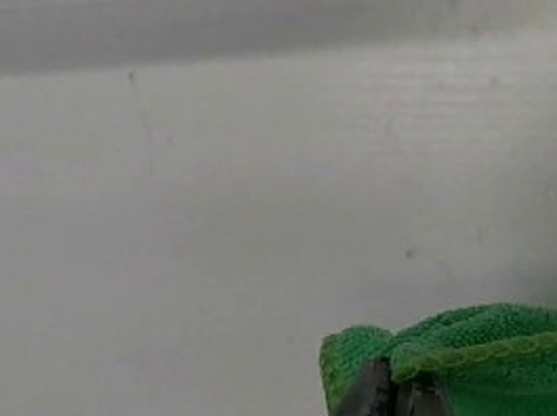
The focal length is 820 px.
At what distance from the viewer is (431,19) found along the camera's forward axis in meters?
0.269

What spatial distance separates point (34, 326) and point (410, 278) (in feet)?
0.520

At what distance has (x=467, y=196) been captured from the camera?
10.54 inches

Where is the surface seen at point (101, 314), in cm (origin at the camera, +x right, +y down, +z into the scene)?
(-6.6, 4.1, 33.5)

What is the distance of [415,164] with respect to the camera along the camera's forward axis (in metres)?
0.275

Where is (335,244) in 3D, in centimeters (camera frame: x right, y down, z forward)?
(2.0, 1.3, 29.0)

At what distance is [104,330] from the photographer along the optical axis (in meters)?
0.335

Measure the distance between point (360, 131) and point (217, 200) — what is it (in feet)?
0.199

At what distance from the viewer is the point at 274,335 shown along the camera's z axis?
303 millimetres

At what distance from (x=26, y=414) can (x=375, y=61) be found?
0.666 feet

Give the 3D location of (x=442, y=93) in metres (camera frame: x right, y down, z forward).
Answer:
(0.054, -0.038, 0.269)

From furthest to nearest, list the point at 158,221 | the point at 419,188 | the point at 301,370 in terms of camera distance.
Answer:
the point at 158,221
the point at 301,370
the point at 419,188

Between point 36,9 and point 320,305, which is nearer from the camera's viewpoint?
point 320,305

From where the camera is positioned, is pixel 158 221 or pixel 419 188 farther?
pixel 158 221

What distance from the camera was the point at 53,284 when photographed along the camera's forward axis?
0.343 metres

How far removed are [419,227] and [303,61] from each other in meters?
0.070

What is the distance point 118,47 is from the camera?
322 mm

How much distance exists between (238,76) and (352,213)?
0.064 metres

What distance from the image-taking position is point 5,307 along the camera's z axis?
355 millimetres

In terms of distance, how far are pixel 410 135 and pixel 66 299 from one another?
15.4 centimetres

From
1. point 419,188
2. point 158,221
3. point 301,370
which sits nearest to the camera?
point 419,188

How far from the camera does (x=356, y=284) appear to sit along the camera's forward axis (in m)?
0.288
